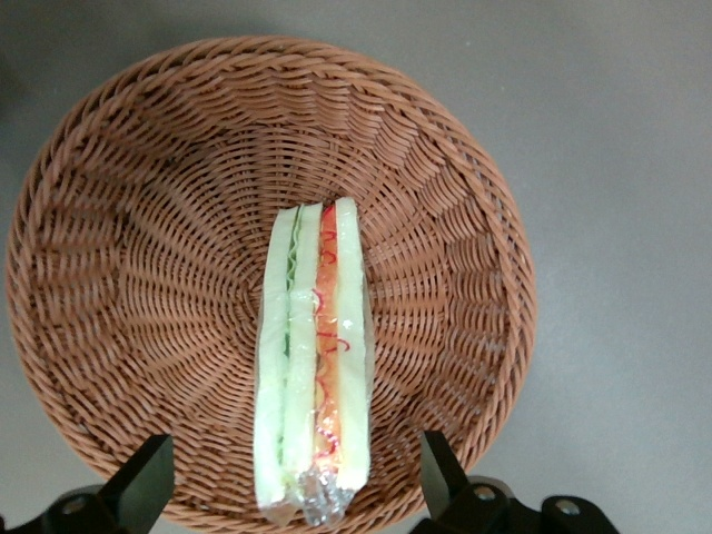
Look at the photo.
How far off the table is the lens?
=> 281 mm
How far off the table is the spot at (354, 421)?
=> 116 mm
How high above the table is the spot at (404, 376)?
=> 17 mm
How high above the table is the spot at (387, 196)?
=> 17 mm
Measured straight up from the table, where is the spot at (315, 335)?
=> 94 mm
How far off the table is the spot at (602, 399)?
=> 0 mm
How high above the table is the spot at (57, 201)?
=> 53 mm
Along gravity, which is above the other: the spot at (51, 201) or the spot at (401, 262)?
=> The spot at (51, 201)
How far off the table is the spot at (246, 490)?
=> 39 mm
